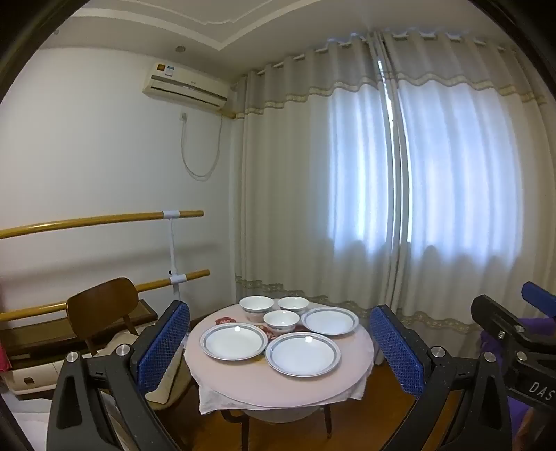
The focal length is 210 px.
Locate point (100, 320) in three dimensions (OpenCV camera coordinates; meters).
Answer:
(-0.860, 0.394, 0.745)

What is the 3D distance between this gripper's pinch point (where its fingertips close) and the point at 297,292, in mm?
1734

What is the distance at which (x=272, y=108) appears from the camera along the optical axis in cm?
165.9

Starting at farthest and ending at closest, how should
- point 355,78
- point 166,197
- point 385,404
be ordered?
point 166,197 > point 355,78 > point 385,404

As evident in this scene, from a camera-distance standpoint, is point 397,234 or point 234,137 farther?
point 234,137

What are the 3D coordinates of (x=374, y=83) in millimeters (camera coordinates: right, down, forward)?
(687, -1092, 1099)

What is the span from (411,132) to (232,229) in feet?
6.227

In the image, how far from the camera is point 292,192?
1.681 meters

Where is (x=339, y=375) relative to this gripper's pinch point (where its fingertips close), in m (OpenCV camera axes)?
(0.141, 0.264, 0.265)

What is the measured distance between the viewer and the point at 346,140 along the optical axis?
1.317m

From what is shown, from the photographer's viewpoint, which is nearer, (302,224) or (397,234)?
(397,234)

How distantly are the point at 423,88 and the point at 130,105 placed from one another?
7.340ft

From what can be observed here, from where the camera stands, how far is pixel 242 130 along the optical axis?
1.950m

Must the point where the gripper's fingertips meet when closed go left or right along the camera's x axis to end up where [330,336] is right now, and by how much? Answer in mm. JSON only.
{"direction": "right", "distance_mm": 157}

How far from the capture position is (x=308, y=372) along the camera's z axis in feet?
1.342

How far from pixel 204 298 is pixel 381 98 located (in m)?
2.375

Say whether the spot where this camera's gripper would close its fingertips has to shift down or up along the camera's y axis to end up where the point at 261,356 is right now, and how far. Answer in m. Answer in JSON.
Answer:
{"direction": "down", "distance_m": 0.254}

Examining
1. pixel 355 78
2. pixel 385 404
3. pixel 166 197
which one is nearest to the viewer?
pixel 385 404

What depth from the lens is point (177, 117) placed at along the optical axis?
1.613 metres

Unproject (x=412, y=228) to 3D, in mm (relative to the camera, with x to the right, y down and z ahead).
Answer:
(857, -73, 1159)

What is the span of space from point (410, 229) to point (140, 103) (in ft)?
7.555

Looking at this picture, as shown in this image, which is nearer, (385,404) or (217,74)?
(385,404)

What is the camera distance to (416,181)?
43.11 inches

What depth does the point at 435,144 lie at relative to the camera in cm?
96.9

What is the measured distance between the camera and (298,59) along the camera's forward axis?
1.410 metres

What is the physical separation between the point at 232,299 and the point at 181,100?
2212mm

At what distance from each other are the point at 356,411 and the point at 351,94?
2.030 metres
